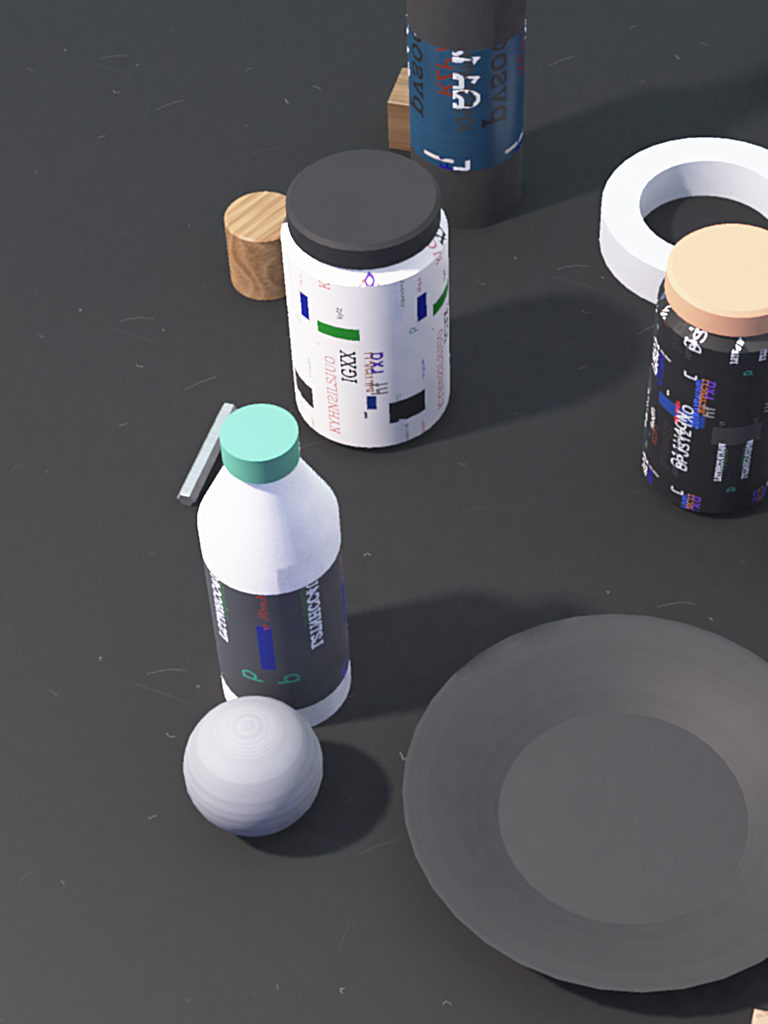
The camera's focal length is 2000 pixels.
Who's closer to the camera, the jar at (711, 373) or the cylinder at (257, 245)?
the jar
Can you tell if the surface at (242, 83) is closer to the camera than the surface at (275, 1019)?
no
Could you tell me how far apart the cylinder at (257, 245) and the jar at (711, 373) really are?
around 265 mm
